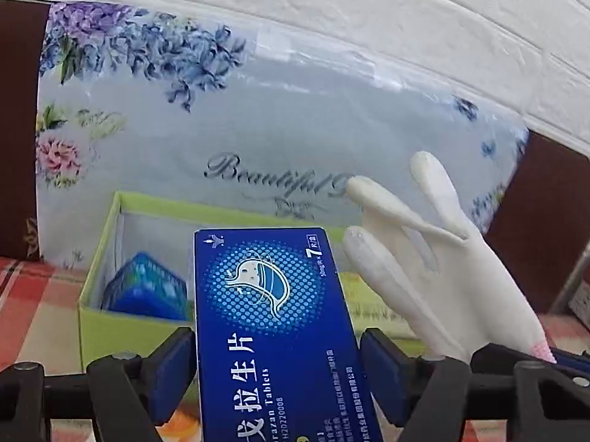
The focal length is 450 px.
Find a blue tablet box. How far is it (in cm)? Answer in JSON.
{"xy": [279, 333], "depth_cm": 14.6}
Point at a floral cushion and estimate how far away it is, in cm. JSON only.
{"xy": [285, 131], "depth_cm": 39.1}
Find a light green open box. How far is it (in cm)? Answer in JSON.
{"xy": [97, 272], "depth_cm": 30.3}
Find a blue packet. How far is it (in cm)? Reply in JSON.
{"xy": [149, 290], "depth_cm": 33.0}
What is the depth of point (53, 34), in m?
0.313
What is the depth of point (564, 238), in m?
0.528
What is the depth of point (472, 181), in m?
0.453
